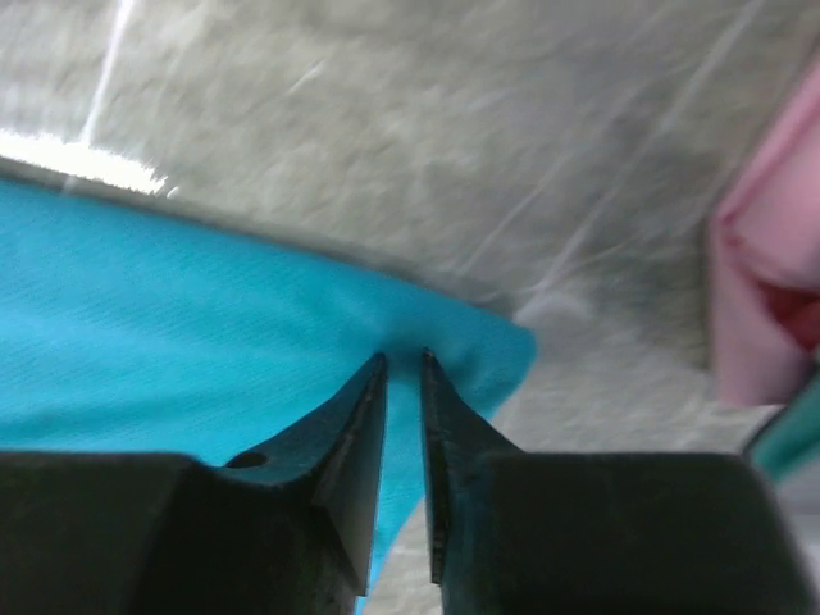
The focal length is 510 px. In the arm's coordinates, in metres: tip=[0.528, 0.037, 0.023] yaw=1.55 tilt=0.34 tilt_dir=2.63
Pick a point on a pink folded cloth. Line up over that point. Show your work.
Pink folded cloth: pixel (769, 269)
Spot straight below the gripper: (401, 362)
Gap right in the image ≈ 0.092 m
Gap up in the image ≈ 0.035 m
Image right, in the arm's axes = (cos(yaw), sin(yaw)) = (cos(1.55), sin(1.55)) = (0.021, 1.000)
Image up, in the arm's axes = (-sin(yaw), cos(yaw)) = (-1.000, 0.021)
Move = gap right · image right + gap up · image up = 0.092 · (0.021, 1.000) + 0.035 · (-1.000, 0.021) = (-0.033, 0.093) m
Target = tip + move = (0.528, 0.037) + (-0.033, 0.093) = (0.495, 0.130) m
Distance to move = √((-0.033)² + 0.093²) = 0.099 m
Lined up to begin with (within 0.02 m)? 0.099 ≥ 0.02, so no
